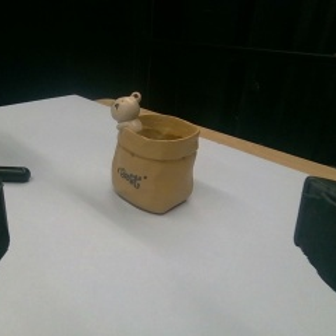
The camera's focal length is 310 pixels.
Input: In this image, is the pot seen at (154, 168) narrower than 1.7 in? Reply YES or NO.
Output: NO
